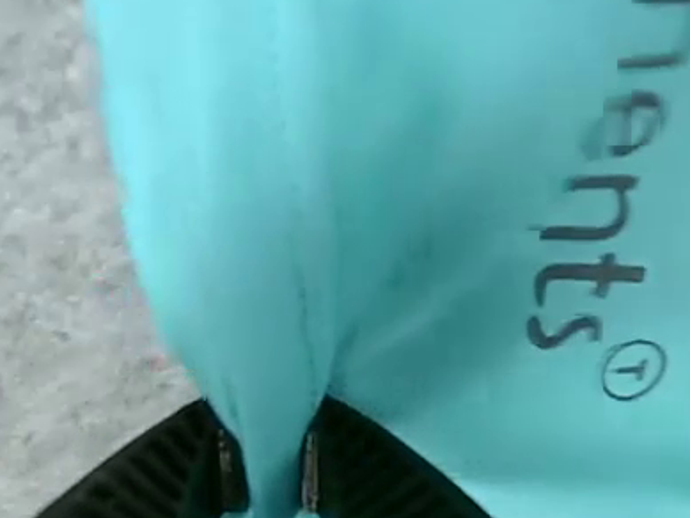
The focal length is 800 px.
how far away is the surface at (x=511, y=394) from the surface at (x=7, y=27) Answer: About 86 millimeters apart.
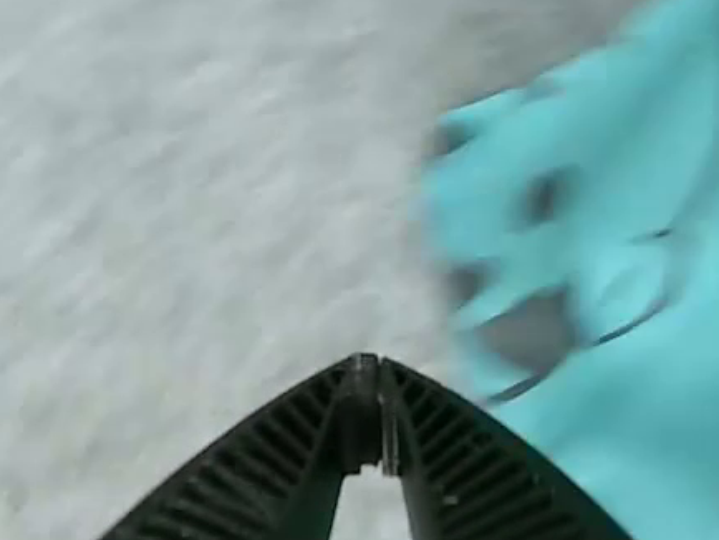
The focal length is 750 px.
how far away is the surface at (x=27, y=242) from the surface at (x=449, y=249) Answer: About 100 millimeters apart.
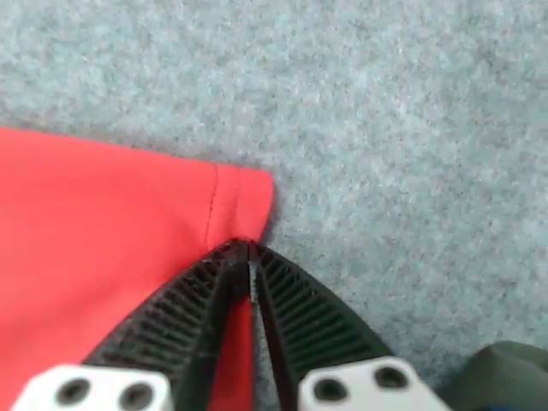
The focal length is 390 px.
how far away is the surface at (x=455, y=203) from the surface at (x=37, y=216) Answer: About 134 millimeters apart.
